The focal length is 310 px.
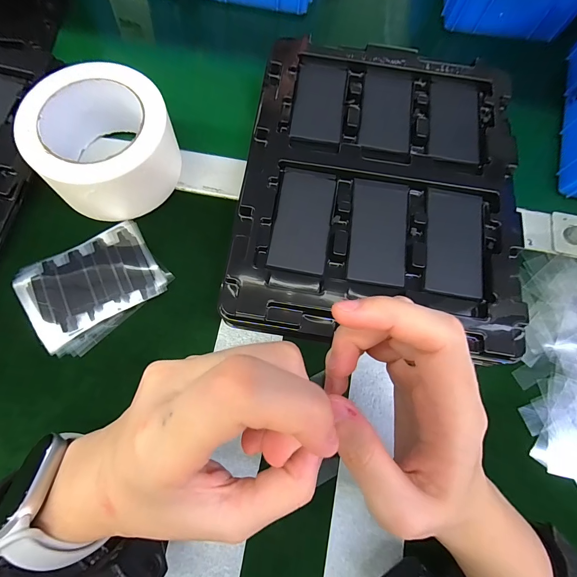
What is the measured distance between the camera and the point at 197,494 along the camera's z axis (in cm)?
10.8

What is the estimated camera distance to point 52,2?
0.350 meters

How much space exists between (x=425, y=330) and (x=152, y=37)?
20.32 inches

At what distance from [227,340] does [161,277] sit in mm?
77

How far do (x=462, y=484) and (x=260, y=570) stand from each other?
0.523ft

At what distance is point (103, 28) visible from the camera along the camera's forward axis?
0.424m

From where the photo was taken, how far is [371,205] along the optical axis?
26.7cm

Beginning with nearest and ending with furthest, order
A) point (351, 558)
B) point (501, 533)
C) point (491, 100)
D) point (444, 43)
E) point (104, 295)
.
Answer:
1. point (501, 533)
2. point (351, 558)
3. point (104, 295)
4. point (491, 100)
5. point (444, 43)

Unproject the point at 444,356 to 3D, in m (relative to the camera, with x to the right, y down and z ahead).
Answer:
(0.052, 0.024, 0.109)

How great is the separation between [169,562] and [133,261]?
223mm

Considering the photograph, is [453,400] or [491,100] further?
[491,100]

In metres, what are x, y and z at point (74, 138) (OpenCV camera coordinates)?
(-0.195, -0.135, 0.283)

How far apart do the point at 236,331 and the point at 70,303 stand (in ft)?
0.448

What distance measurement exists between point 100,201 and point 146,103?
0.084 metres

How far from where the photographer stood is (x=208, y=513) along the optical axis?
0.361 feet

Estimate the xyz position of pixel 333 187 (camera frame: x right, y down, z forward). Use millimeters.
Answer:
(36, -82, 271)

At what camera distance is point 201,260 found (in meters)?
0.272

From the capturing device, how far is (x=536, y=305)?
0.279 metres

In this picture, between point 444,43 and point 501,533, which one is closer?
point 501,533

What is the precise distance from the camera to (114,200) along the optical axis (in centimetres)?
25.3

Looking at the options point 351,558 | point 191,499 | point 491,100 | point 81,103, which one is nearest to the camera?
point 191,499

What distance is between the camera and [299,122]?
0.292m
